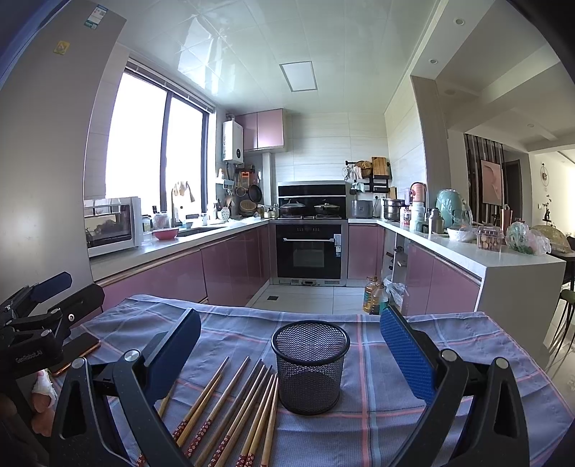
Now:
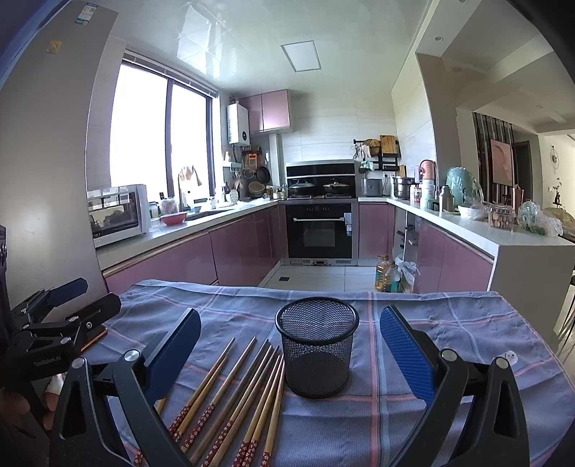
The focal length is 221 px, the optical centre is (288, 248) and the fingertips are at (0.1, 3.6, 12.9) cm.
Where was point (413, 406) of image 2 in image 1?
[401, 421]
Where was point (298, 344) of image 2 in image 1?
[292, 364]
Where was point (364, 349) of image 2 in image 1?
[354, 369]
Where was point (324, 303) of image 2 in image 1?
[317, 326]
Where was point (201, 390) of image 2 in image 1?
[197, 406]
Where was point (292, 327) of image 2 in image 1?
[286, 348]
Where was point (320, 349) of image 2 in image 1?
[313, 369]
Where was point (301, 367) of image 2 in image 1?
[295, 385]
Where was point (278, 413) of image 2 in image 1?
[273, 429]
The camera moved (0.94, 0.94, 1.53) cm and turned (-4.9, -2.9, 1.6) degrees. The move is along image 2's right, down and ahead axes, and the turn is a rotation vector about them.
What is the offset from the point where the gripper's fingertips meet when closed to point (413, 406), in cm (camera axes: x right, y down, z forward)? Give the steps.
Same point in image 1: (401, 421)
Lens distortion: too large to triangulate
Depth by eye ≈ 17.1 cm
Right of the camera ≈ 14.0 cm
Down from the camera ≈ 17.8 cm
Offset = (right, down, depth) − fingertips = (14.0, 17.8, 17.1) − (0.1, 3.6, 12.9) = (13.9, 14.2, 4.2) cm
Would closing now pinch that exact spot? no
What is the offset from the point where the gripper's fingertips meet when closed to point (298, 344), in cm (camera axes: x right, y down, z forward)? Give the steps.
Same point in image 1: (292, 364)
Lens distortion: too large to triangulate
Depth by eye ≈ 19.3 cm
Right of the camera ≈ 0.9 cm
Down from the camera ≈ 9.0 cm
Offset = (right, down, depth) − fingertips = (0.9, 9.0, 19.3) − (0.1, 3.6, 12.9) = (0.8, 5.4, 6.4) cm
Would closing now pinch that exact spot? no
